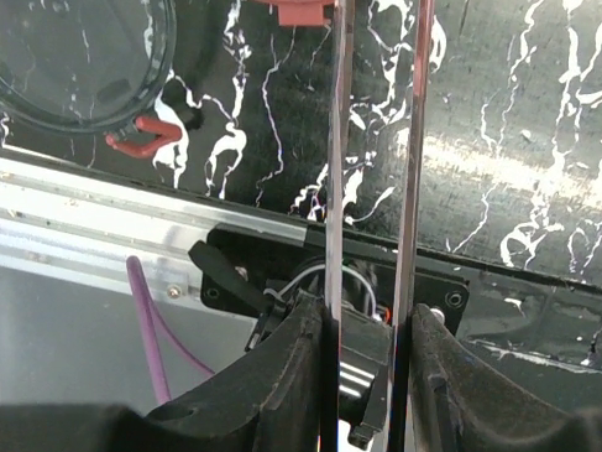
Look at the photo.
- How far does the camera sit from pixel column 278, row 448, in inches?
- 3 in
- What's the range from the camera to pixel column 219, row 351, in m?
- 0.45 m
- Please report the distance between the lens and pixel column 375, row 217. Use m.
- 0.38 m
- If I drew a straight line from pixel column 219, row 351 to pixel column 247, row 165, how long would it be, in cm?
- 16 cm
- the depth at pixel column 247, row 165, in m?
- 0.38 m
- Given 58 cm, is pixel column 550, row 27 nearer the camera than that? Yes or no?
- yes
